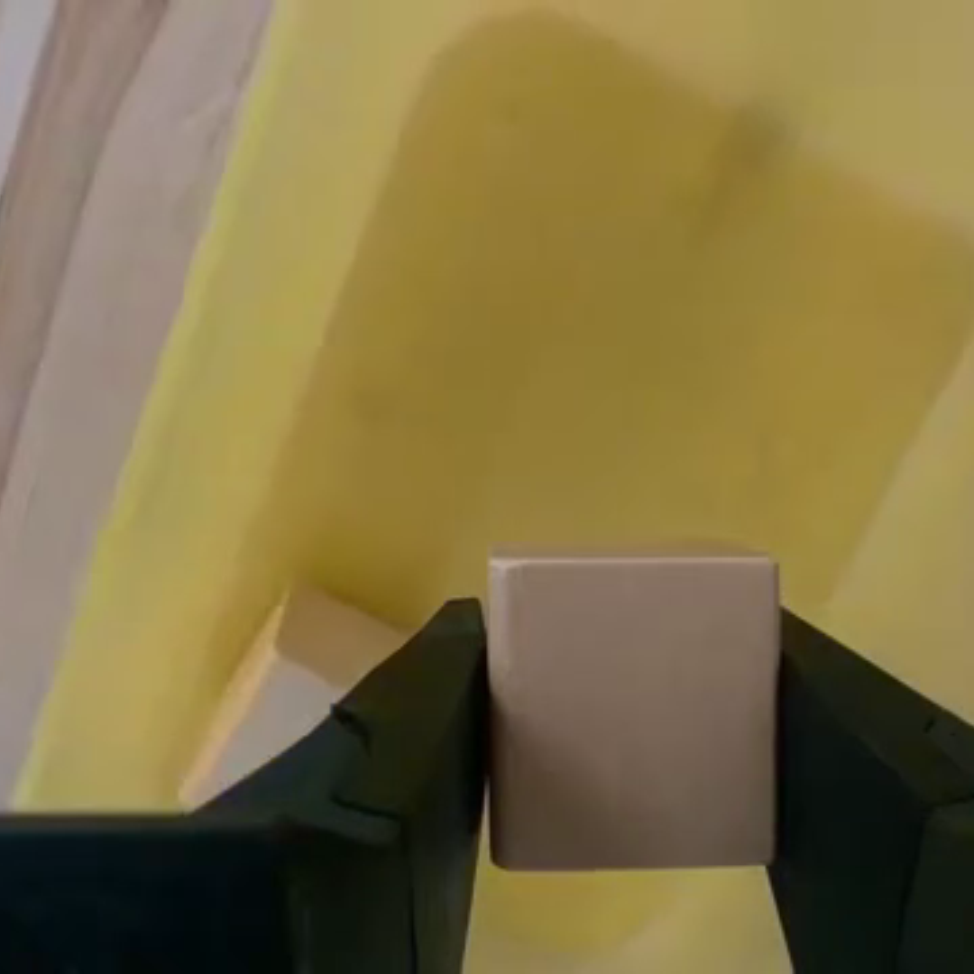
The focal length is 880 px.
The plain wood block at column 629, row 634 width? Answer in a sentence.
It's about 0.028 metres across.

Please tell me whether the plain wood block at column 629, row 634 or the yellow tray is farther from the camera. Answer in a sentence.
My answer is the yellow tray.

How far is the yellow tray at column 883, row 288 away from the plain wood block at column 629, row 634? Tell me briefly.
Best guess: 0.103 metres.

